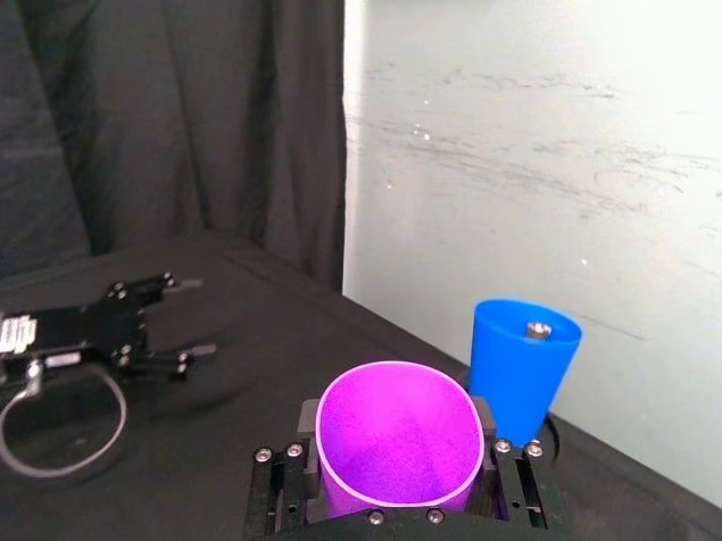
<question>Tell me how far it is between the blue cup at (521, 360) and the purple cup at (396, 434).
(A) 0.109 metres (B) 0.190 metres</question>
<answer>A</answer>
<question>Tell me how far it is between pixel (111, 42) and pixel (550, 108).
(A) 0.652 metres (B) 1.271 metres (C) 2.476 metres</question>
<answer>A</answer>
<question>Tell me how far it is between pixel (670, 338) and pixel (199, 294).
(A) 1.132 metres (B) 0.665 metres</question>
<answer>B</answer>
